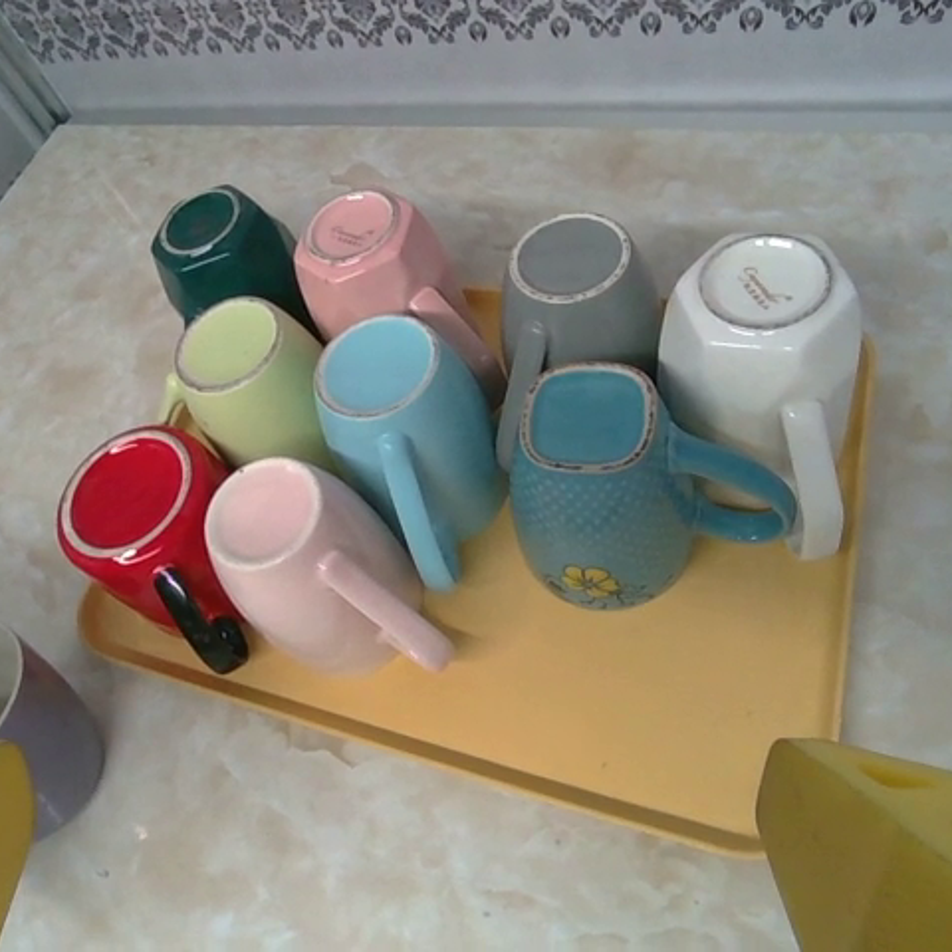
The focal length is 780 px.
(1) Relative to the blue mug located at (609,506), which way is the white mug located at (762,318) in the photo: right or left?
Solution: Right.
(2) Judging by the image, which way, down or up, should the blue mug located at (609,506) go to reach the white mug located at (762,318)?
Solution: Up.
(3) Which way should the gripper move sideways to get away from the pink mug located at (314,570), left or right?
Solution: Right.
(4) If the robot picked up the blue mug located at (609,506), which horizontal direction would it need to carry it to reach the green mug located at (221,248)?
Solution: Left.
(5) Taking the pink mug located at (314,570) as the starting point, is the green mug located at (221,248) up or down in the frame?
Solution: Up.
